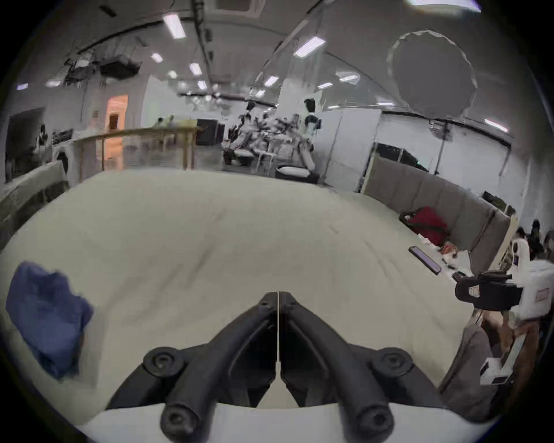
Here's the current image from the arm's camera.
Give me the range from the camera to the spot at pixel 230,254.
approximately 31.3 centimetres

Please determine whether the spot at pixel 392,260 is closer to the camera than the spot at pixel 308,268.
no

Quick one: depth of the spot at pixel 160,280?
approximately 20.9 centimetres

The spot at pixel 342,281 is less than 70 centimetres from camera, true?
yes

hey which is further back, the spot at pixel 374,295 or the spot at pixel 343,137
the spot at pixel 343,137

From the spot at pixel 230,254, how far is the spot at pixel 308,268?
approximately 16.0 centimetres

